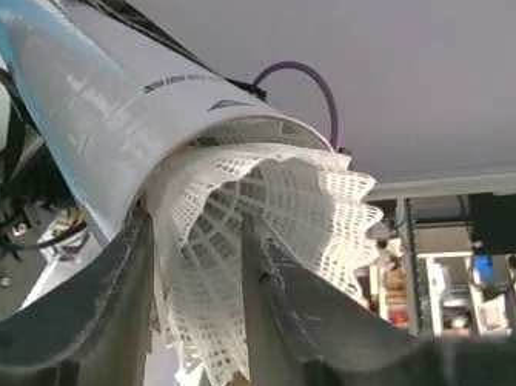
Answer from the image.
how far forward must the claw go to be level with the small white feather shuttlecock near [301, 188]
~0.014m
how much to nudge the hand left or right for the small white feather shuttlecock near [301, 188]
0.028m to the right
